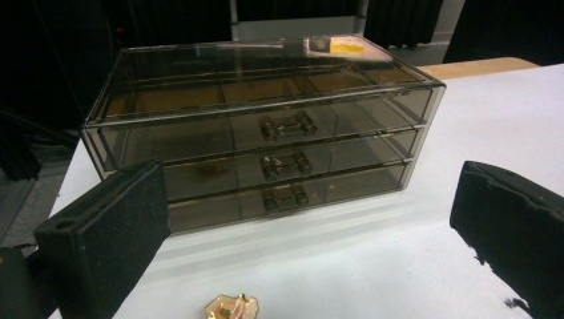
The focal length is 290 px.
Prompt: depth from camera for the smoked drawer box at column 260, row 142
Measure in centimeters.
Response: 19.3 cm or so.

